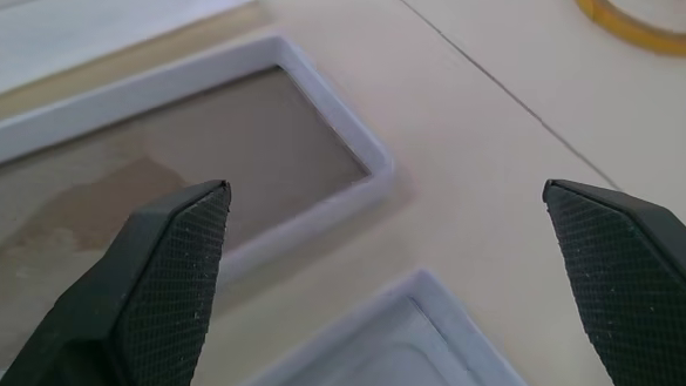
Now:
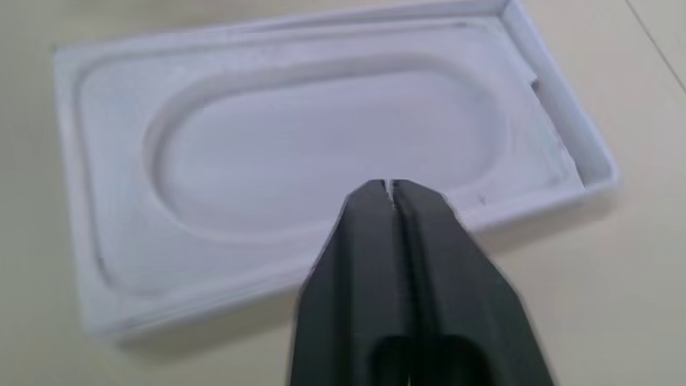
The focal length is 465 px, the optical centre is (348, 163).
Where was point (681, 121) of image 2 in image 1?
[401, 14]
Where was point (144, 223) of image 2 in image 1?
out of view
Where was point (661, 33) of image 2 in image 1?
out of view
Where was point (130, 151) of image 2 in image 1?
out of view
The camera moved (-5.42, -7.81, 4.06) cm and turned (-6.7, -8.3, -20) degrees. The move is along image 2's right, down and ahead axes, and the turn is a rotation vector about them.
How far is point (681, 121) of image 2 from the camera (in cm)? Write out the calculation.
Same point in image 1: (401, 14)
Lens distortion: small
Without the rotation = (401, 14) rotated by (6.7, 8.3, 20) degrees = (536, -12)
Disparity in x = 536 − 681 = -145 px
Pixels from centre = 536 − 348 = 188 px
Depth = (focal length × move right − pixels from centre × move ahead) ÷ disparity = (465 × (-5.42) − 188 × 4.06) ÷ (-145) = (-2520.3 − 763.28) ÷ (-145) = -3283.58 ÷ (-145) = 22.6 cm
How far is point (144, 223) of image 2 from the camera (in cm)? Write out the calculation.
Same point in image 1: out of view, so can't triangulate
Estimated depth ≈ 13.4 cm
